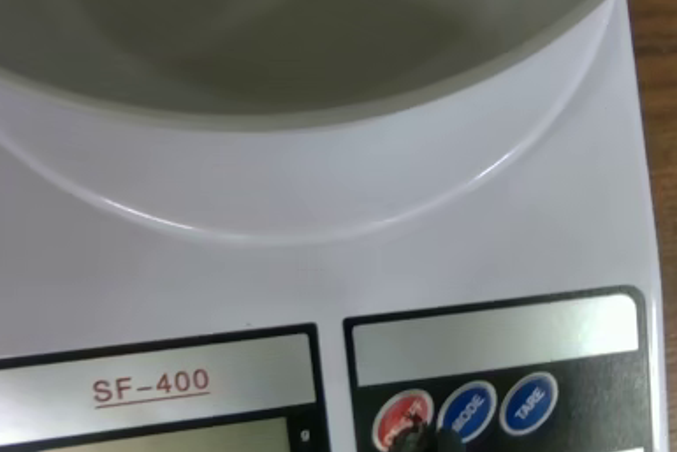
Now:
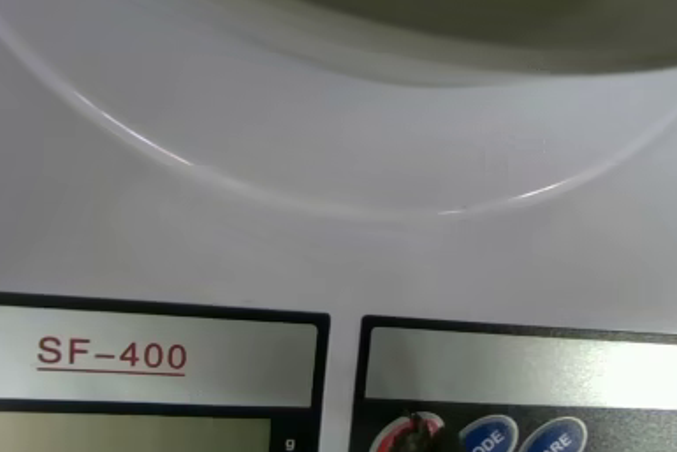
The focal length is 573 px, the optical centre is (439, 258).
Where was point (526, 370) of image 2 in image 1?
[491, 339]
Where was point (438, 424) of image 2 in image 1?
[427, 399]
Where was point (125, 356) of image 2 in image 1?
[160, 385]
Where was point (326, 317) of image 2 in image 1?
[313, 325]
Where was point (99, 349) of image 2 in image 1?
[139, 383]
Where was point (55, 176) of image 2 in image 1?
[82, 255]
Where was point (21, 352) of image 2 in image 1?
[82, 396]
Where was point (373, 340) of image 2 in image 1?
[355, 337]
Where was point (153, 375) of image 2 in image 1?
[186, 397]
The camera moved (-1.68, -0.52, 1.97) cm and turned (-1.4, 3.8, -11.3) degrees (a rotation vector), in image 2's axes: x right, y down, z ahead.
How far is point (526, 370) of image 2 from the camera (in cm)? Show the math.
In image 1: (491, 339)
Lens distortion: small
Without the rotation = (491, 339) rotated by (1.4, -3.8, 11.3) degrees = (438, 329)
Disparity in x = 438 − 526 = -88 px
Pixels from centre = 438 − 439 = -1 px
Depth = (focal length × move right − pixels from centre × move ahead) ÷ disparity = (573 × (-1.68) − (-1) × 1.97) ÷ (-88) = (-962.64 − (-1.97)) ÷ (-88) = -960.67 ÷ (-88) = 10.9 cm
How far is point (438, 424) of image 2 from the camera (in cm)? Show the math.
In image 1: (427, 399)
Lens distortion: small
Without the rotation = (427, 399) rotated by (1.4, -3.8, 11.3) degrees = (363, 376)
Disparity in x = 363 − 438 = -75 px
Pixels from centre = 363 − 439 = -76 px
Depth = (focal length × move right − pixels from centre × move ahead) ÷ disparity = (573 × (-1.68) − (-76) × 1.97) ÷ (-75) = (-962.64 − (-149.72)) ÷ (-75) = -812.92 ÷ (-75) = 10.8 cm
